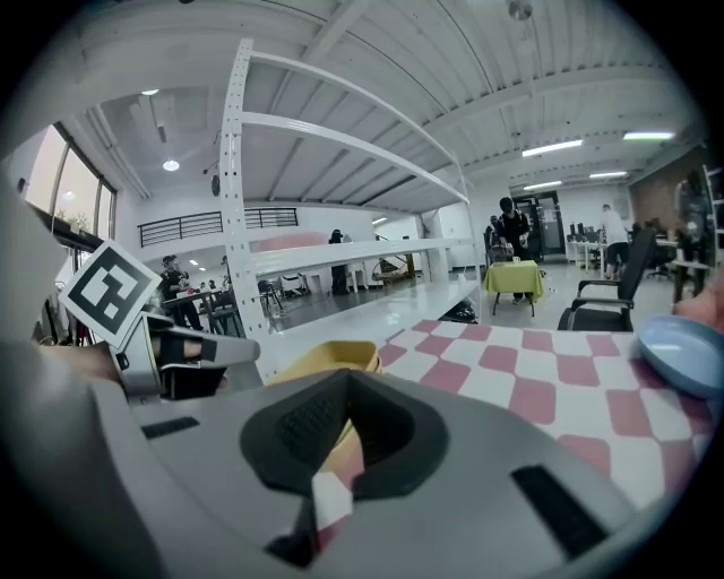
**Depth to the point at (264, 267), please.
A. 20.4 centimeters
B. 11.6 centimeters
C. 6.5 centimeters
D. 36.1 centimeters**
D

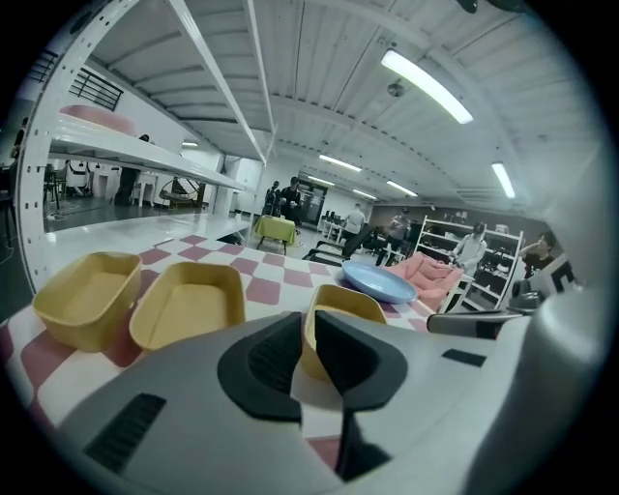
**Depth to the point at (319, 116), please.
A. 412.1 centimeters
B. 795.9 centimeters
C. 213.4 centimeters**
C

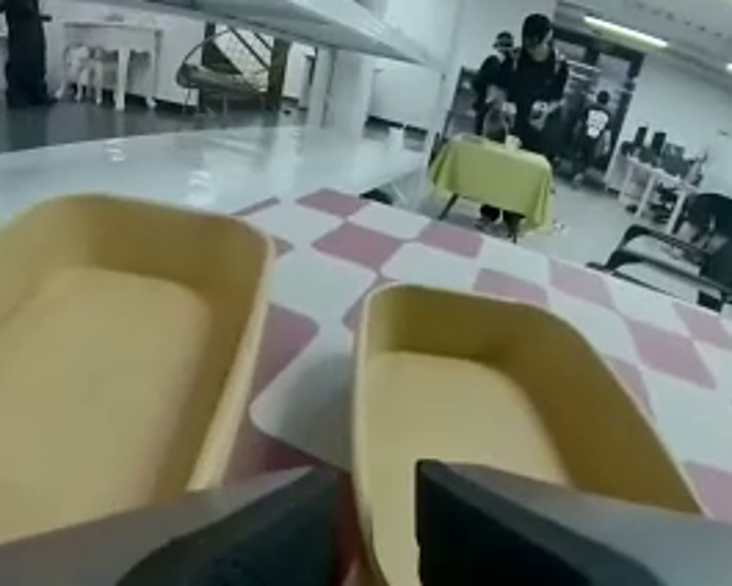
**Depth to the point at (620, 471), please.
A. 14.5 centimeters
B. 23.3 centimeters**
A

